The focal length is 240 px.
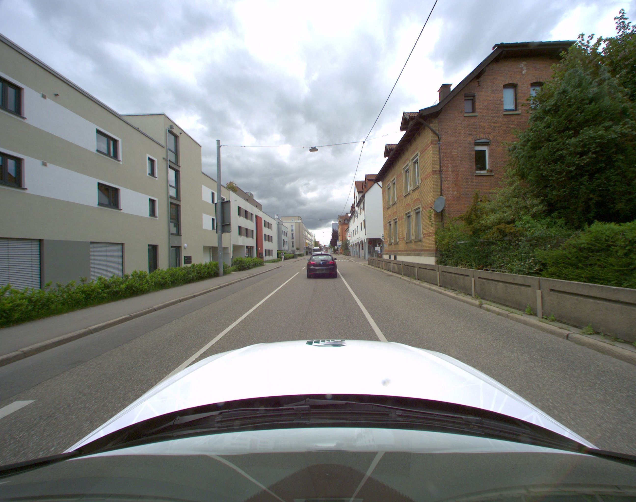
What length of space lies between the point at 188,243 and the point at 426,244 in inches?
757

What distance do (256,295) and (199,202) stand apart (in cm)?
1827

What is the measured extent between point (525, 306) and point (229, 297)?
27.8ft

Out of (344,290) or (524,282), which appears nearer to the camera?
(524,282)

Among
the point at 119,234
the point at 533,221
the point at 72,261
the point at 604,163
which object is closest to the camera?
the point at 604,163

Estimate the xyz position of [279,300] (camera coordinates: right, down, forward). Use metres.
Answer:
(-1.39, 1.60, 7.64)

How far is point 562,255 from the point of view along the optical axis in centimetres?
583

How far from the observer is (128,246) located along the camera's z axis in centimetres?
1450

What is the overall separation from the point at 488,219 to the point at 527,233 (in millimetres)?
1966

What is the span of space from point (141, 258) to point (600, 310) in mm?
19988

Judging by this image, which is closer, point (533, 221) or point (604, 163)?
point (604, 163)

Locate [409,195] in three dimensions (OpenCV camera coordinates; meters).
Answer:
(6.07, -3.76, 16.65)

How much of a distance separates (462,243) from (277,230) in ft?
195

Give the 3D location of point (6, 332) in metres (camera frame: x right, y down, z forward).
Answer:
(-6.58, 1.69, 4.95)

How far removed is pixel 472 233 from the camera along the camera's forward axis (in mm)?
9681

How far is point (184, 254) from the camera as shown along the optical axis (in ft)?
66.6

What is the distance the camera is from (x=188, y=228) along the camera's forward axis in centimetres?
2100

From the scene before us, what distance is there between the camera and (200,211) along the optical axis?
23.3 meters

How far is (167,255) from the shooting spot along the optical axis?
1819cm

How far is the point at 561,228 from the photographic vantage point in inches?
289

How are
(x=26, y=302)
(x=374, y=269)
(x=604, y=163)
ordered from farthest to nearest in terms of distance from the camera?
(x=374, y=269), (x=604, y=163), (x=26, y=302)

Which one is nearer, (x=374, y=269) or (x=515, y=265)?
(x=515, y=265)

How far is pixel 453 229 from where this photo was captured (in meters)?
11.8
